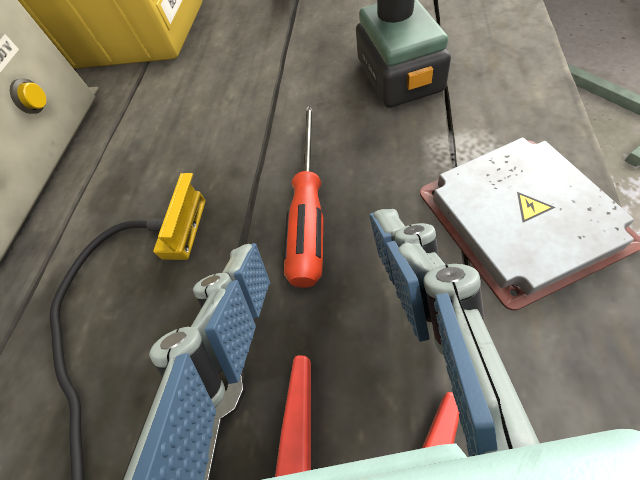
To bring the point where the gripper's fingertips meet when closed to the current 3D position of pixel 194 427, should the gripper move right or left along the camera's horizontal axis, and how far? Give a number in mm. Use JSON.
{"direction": "left", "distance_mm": 33}

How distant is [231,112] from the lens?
0.42 meters

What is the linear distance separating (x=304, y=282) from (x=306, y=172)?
0.10 meters

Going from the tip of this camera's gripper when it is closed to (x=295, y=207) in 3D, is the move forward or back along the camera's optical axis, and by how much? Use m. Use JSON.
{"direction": "forward", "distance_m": 0.130}

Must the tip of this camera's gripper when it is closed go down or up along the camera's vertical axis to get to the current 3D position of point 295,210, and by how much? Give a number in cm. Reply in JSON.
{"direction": "up", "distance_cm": 3.6}

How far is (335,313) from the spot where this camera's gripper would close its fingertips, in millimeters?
118

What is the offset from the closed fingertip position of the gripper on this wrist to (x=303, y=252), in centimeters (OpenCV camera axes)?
(-1.2, -0.3, 10.6)

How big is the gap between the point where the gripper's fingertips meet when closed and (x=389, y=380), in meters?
0.12

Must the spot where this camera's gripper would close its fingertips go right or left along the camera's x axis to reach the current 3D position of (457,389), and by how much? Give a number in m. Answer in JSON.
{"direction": "right", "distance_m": 0.029}

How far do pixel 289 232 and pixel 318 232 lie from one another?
2.3 centimetres

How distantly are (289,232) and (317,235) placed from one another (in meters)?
0.02

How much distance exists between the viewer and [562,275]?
0.822 feet

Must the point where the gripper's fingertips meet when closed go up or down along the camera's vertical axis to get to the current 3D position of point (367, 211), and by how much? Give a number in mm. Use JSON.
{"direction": "up", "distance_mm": 37}

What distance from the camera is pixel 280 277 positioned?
30.2 cm

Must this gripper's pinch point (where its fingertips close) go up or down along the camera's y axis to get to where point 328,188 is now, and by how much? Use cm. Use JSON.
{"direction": "up", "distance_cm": 6.0}

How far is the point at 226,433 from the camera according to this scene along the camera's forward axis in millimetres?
248

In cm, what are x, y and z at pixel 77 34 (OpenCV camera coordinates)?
(-31.3, -26.5, 47.1)

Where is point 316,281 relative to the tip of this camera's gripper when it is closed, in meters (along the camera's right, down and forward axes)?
(-0.002, 0.020, 0.111)

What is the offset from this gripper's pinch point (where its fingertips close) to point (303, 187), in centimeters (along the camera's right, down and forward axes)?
(-1.3, -5.8, 14.4)

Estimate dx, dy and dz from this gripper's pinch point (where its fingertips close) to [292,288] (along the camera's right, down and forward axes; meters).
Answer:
(-0.021, 0.027, 0.125)
